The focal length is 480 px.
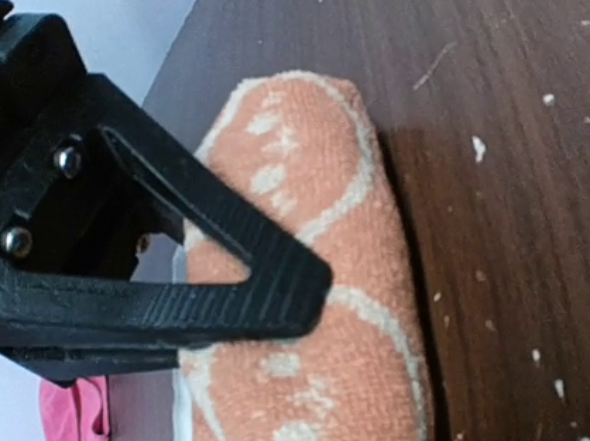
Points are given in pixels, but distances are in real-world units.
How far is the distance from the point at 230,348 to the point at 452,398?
0.047m

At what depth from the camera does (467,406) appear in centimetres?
8.7

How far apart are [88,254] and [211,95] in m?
0.215

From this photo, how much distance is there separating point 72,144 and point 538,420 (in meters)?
0.111

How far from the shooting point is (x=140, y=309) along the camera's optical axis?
84 mm

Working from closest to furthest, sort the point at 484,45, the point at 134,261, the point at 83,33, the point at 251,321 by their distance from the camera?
the point at 251,321
the point at 484,45
the point at 134,261
the point at 83,33

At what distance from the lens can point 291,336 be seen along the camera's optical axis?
0.084m

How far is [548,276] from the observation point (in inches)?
3.11

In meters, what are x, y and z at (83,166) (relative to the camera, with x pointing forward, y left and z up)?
(0.100, 0.048, 0.013)

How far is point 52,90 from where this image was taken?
10.1 centimetres

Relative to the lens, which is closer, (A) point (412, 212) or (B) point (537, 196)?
(B) point (537, 196)

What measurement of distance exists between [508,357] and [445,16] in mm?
94

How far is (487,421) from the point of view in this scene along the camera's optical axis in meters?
0.082

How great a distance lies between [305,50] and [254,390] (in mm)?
156

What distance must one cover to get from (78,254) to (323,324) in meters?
0.067

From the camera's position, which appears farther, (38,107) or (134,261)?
(134,261)

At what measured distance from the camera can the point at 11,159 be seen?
93 millimetres

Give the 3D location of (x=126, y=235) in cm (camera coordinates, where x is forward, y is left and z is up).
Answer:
(12.5, 4.6, -0.3)

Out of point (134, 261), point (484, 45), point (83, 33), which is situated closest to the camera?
point (484, 45)

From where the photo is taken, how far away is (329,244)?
0.093 m

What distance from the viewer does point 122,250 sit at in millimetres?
125

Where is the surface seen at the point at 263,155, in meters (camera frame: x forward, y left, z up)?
(0.105, 0.007, 0.014)

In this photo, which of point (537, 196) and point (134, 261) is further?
point (134, 261)
